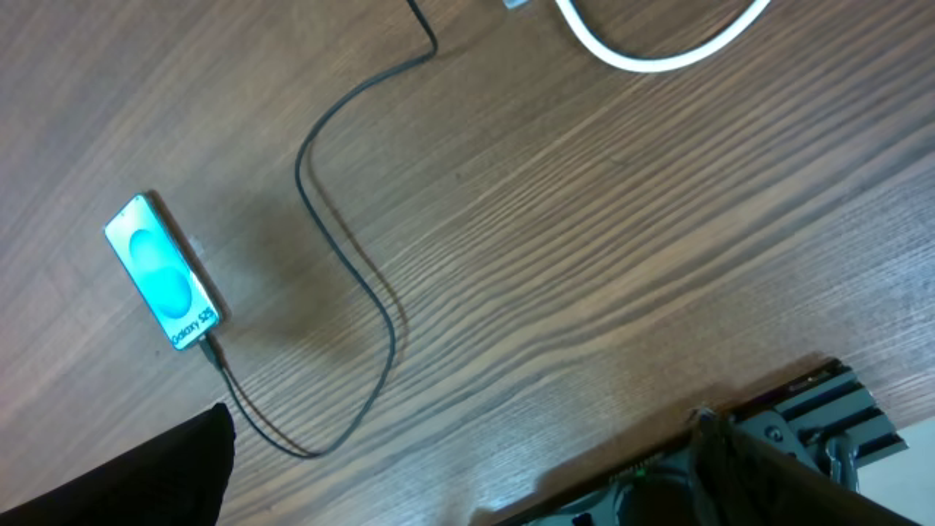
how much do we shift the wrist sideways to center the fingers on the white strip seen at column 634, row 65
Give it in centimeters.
right by 11.4 centimeters
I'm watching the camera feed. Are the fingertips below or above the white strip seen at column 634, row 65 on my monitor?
below
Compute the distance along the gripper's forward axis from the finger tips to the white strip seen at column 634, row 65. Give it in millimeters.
272 millimeters
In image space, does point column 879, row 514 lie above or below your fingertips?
below
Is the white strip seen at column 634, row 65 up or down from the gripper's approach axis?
up
